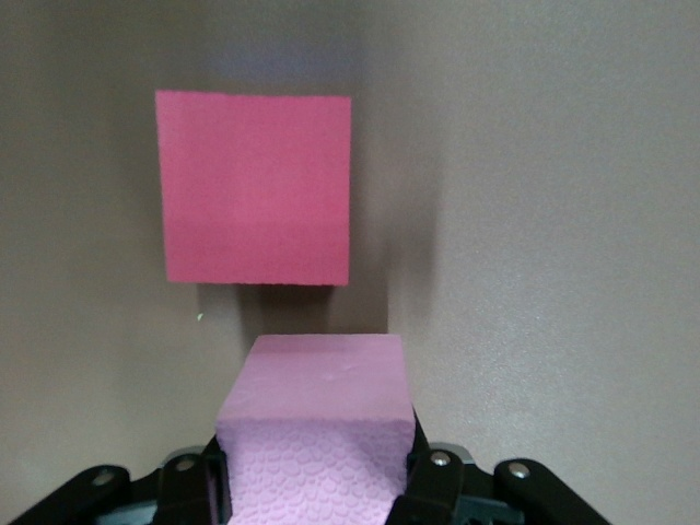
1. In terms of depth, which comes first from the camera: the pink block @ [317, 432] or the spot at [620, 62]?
the pink block @ [317, 432]
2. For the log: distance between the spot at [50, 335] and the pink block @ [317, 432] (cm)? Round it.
18 centimeters
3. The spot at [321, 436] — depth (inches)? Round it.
5 inches
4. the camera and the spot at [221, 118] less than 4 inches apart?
no
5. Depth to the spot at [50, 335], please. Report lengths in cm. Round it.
22 centimeters
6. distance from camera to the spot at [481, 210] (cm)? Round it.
19 centimeters
